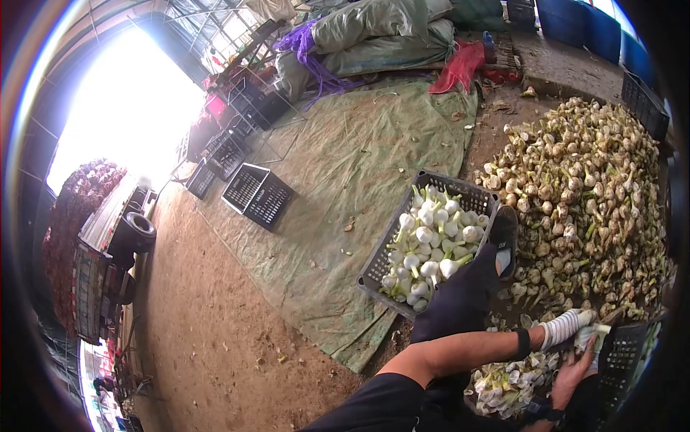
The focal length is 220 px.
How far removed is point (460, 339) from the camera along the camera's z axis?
0.903ft

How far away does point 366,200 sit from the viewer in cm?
104.8

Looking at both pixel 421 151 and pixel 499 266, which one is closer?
pixel 499 266

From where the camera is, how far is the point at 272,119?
7.198ft

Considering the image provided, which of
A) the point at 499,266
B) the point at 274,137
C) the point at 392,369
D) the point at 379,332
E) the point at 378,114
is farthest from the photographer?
the point at 274,137

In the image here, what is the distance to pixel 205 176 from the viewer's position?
2253 millimetres

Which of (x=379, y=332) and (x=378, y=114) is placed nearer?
(x=379, y=332)

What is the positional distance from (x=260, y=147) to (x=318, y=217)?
128.2cm

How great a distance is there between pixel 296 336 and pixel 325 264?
1.213 ft

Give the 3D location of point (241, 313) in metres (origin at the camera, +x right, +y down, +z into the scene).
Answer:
(-0.617, 0.608, 1.072)

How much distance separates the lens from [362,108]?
1.544m

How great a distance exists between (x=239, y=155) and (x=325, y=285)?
183.1cm

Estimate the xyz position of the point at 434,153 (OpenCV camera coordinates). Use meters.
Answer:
(0.439, -0.276, 1.027)

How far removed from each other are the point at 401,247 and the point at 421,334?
35.9 centimetres

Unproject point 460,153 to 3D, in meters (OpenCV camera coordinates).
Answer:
(0.544, -0.265, 0.946)

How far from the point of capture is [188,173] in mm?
3260

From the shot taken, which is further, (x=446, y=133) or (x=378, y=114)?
(x=378, y=114)

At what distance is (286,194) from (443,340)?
1181 mm

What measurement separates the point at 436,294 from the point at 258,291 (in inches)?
40.03

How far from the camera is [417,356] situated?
27.7cm

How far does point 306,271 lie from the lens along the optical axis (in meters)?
1.007

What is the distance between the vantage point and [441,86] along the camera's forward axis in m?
1.246

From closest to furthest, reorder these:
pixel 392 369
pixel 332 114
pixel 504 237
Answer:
pixel 392 369
pixel 504 237
pixel 332 114
